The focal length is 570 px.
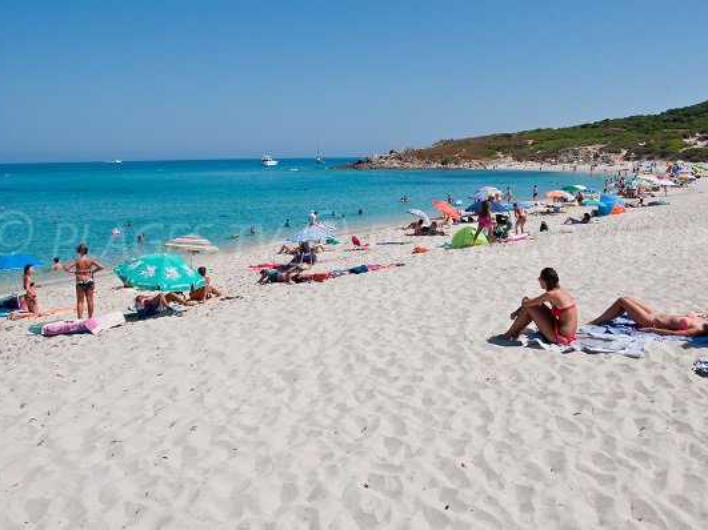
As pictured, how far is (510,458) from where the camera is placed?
4.36m

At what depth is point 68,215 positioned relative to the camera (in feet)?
136

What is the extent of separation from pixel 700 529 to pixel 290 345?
4974 mm

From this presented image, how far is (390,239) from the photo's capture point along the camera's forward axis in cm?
2273

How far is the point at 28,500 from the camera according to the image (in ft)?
14.1

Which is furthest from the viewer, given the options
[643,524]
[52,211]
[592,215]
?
[52,211]

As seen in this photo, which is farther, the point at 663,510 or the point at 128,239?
the point at 128,239

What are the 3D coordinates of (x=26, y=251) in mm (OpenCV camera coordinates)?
(-14561, -623, 25338)

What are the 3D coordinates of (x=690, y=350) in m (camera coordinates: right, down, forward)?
(3.71, 0.95, 6.19)

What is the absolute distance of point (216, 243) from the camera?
2566 cm

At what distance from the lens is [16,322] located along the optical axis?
11876 millimetres

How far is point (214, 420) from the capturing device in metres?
5.38

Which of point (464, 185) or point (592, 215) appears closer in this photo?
point (592, 215)

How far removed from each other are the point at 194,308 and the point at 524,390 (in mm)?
7362

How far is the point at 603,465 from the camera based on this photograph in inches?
165

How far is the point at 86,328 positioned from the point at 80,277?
1760mm

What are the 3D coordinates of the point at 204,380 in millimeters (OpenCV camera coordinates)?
(-1683, 1300, 6402)

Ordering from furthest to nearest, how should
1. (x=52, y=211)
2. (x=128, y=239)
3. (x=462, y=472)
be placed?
1. (x=52, y=211)
2. (x=128, y=239)
3. (x=462, y=472)

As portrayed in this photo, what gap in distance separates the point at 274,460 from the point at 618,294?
6.62 m

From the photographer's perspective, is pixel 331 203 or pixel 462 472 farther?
pixel 331 203

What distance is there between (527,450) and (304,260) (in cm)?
1321

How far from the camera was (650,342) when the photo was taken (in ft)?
21.0

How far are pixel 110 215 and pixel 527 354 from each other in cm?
3992
